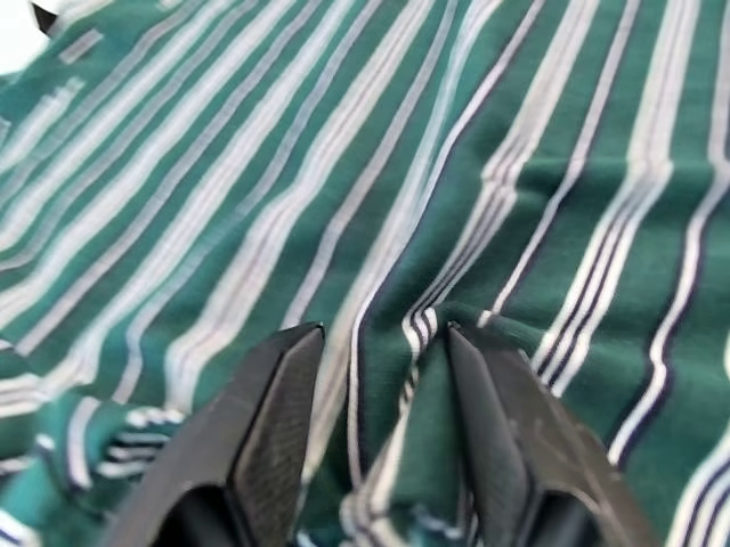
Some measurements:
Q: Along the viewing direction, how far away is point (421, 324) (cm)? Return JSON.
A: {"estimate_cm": 9.4}
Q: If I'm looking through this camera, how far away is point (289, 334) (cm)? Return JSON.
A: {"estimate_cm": 8.0}
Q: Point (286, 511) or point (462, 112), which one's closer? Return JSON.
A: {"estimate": "point (286, 511)"}
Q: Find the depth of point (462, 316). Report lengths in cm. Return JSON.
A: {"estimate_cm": 9.3}
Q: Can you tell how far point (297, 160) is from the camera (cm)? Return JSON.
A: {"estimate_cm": 13.3}
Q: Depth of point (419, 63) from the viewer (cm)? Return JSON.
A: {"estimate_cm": 13.4}
